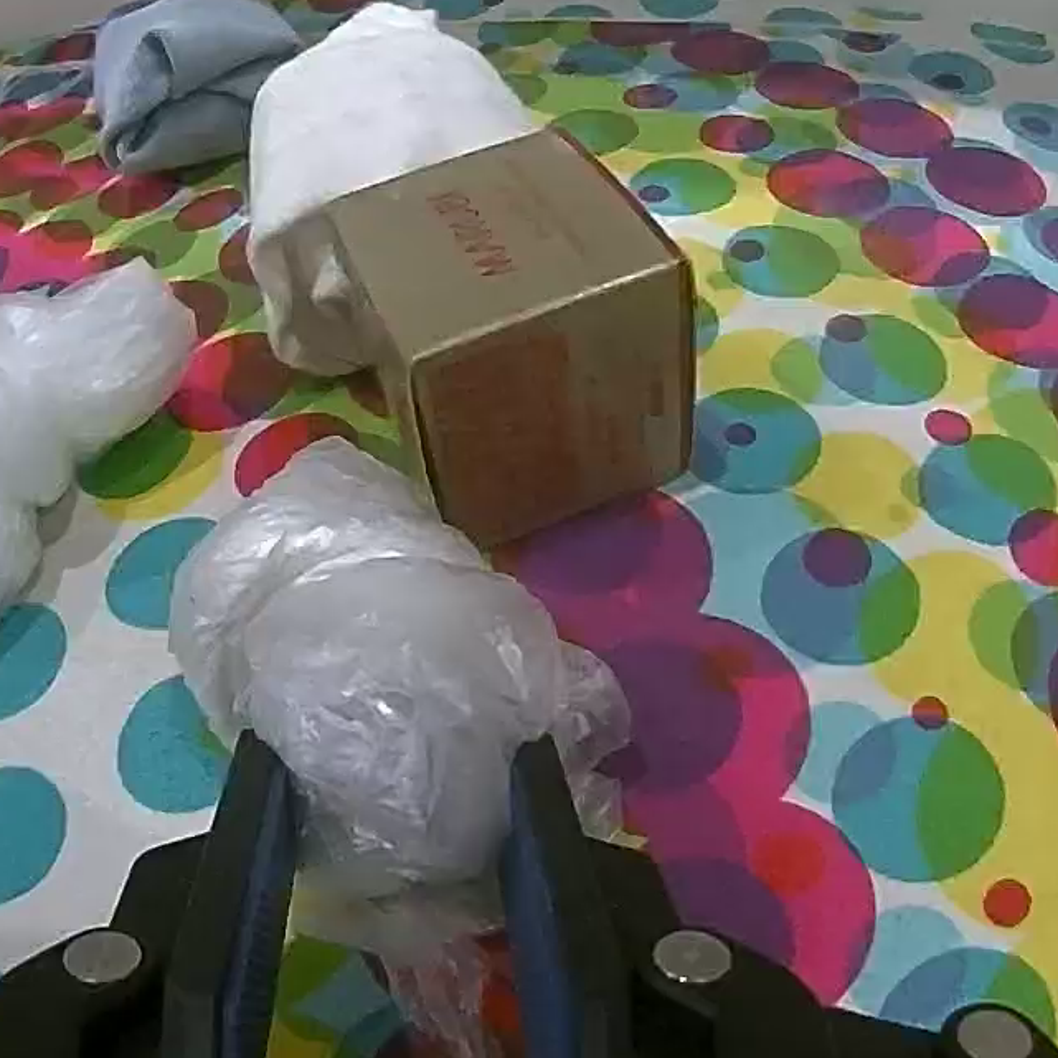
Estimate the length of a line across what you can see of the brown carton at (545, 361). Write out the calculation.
True size ≈ 5.9 cm
Edge pixels: (476, 152), (594, 506)
Apparent size = √((594 - 476)² + (506 - 152)²) = 373 px
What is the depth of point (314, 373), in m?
0.193
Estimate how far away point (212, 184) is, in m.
0.258
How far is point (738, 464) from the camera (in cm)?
16.2
